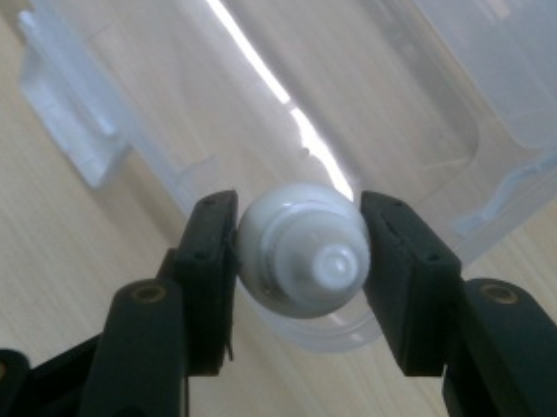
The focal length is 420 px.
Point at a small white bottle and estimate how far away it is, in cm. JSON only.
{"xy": [302, 239], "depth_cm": 7.9}
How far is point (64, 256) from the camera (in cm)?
26.1
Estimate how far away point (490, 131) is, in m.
0.280
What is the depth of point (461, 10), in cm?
28.2
